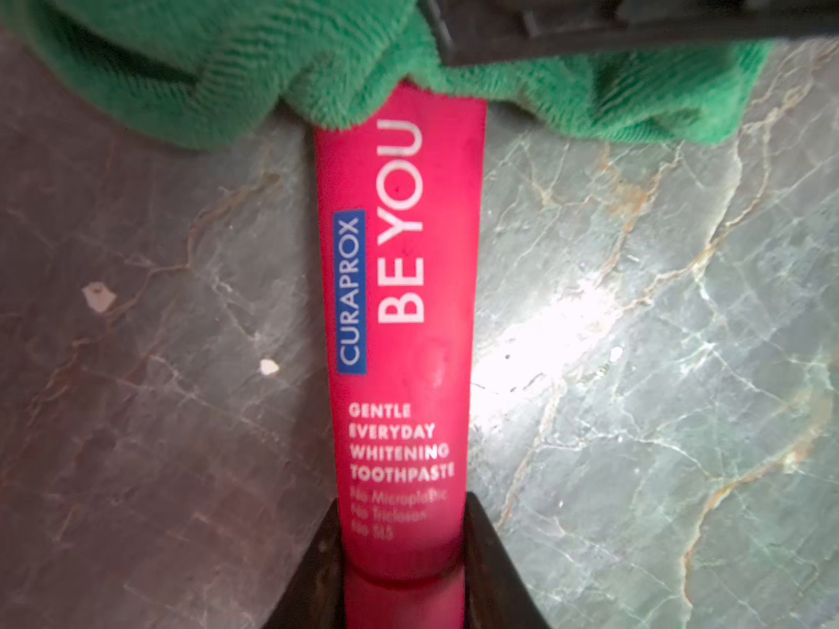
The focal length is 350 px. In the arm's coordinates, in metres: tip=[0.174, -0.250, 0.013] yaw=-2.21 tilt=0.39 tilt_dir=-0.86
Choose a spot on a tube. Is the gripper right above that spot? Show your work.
Tube: pixel (399, 169)
Where the gripper would land: (405, 511)
Gap right in the image ≈ -0.002 m
Gap up in the image ≈ 0.080 m
Image right, in the arm's axes = (cos(yaw), sin(yaw)) = (cos(-2.21), sin(-2.21)) = (-0.597, -0.803)
Image up, in the arm's axes = (-sin(yaw), cos(yaw)) = (0.803, -0.597)
Move = gap right × image right + gap up × image up = -0.002 × (-0.597, -0.803) + 0.080 × (0.803, -0.597) = (0.065, -0.046) m
Goal = tip + move = (0.174, -0.250) + (0.065, -0.046) = (0.239, -0.296) m
Length of the move = √(0.065² + (-0.046)²) = 0.080 m
Lined up (within 0.02 m)? 0.080 ≥ 0.02, so no
